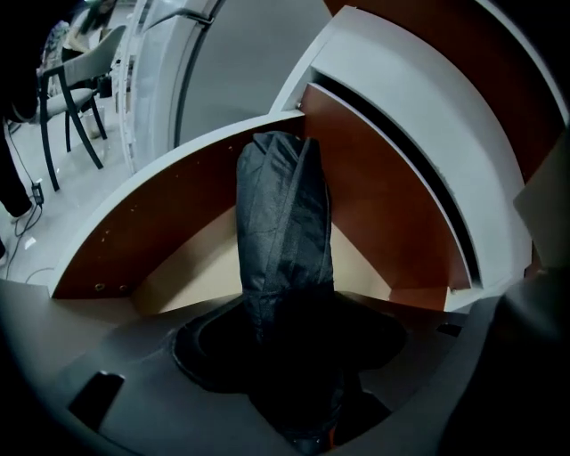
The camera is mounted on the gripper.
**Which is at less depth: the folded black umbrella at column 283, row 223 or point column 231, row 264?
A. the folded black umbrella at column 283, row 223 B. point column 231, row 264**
A. the folded black umbrella at column 283, row 223

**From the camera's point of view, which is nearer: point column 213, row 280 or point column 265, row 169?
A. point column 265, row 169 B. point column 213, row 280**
A. point column 265, row 169

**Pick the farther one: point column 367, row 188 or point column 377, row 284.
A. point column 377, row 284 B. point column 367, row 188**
A. point column 377, row 284

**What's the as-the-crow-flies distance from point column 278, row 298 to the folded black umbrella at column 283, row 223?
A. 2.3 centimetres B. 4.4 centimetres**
B. 4.4 centimetres

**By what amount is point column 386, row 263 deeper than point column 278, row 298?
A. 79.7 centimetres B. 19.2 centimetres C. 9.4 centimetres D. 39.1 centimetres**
C. 9.4 centimetres

